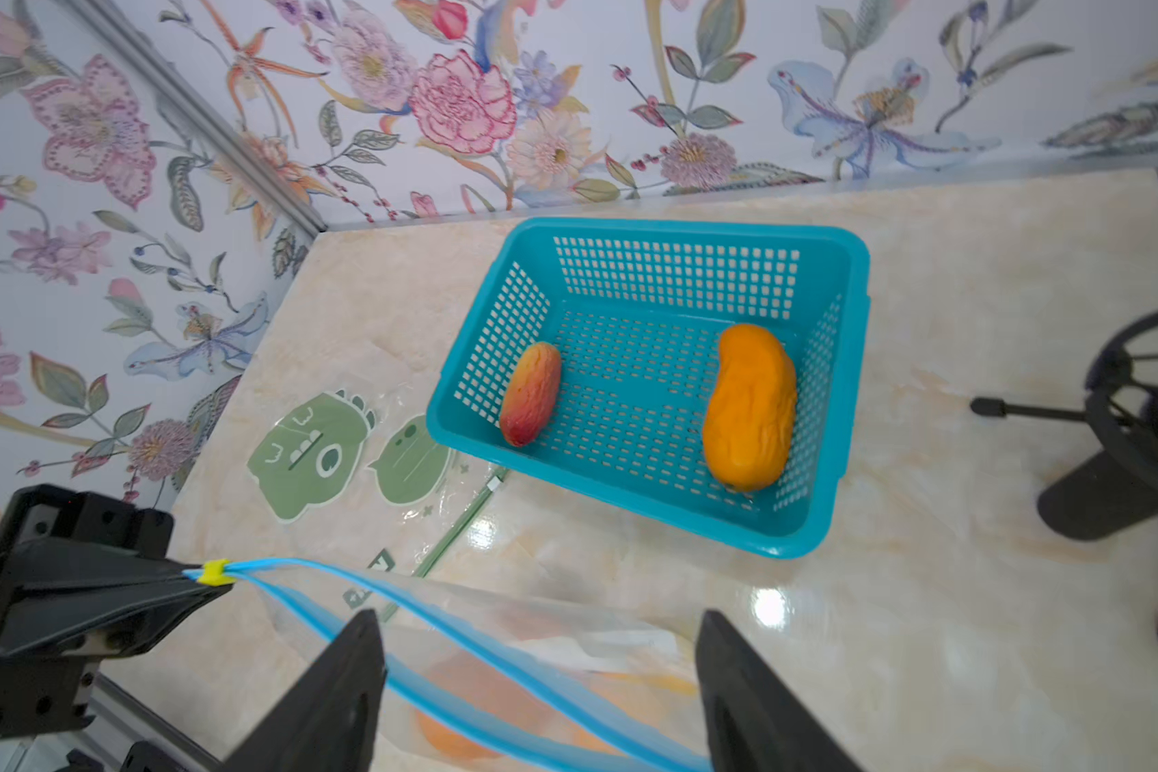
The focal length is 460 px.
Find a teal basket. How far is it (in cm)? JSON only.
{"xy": [631, 292], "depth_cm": 52.6}
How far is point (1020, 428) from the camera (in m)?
0.364
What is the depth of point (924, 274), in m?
0.441
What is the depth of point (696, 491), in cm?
42.6
